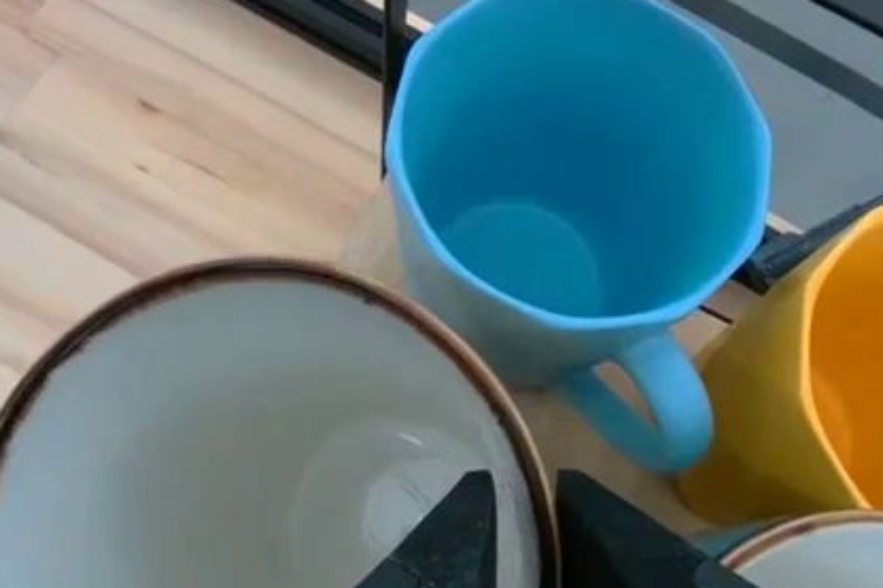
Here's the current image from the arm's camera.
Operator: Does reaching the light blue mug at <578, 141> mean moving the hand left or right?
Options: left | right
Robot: right
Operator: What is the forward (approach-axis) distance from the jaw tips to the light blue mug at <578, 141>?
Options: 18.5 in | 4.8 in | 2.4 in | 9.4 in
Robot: 4.8 in
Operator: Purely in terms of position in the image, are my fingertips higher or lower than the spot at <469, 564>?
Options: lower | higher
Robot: higher
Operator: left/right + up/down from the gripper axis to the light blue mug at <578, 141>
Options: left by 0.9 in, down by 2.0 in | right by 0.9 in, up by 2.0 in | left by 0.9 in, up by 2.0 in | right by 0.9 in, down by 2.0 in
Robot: right by 0.9 in, up by 2.0 in
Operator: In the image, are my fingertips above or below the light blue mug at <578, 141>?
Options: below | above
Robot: below
